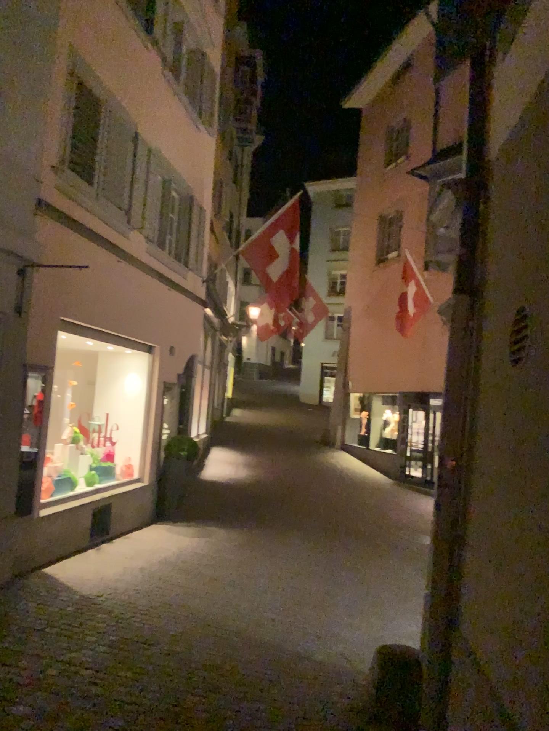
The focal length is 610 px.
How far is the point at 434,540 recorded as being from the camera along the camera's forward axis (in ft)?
11.4

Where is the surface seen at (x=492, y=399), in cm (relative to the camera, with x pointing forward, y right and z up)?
(289, 104, -20)

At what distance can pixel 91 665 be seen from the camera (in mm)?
4117

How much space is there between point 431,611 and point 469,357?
1.45 metres

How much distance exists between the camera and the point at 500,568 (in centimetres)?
251

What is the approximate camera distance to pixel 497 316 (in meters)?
3.04

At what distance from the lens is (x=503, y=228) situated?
123 inches

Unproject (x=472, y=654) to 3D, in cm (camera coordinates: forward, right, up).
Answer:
(265, 87, -130)

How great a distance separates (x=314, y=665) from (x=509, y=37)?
4.22 metres

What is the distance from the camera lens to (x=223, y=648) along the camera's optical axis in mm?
4676

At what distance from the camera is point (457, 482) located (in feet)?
11.1

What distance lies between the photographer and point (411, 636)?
192 inches

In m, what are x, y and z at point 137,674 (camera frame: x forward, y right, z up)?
(4.09, -0.92, -2.13)

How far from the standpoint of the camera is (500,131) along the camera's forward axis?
120 inches
